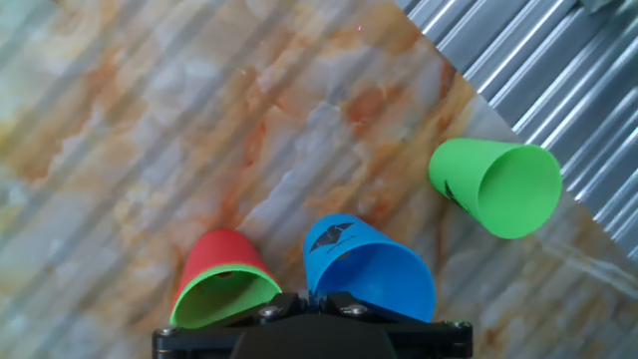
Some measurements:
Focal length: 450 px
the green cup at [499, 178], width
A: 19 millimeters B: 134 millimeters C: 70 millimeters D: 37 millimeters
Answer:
C
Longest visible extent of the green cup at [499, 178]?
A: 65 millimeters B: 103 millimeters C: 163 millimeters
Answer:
B
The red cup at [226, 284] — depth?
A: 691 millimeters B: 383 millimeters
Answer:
B
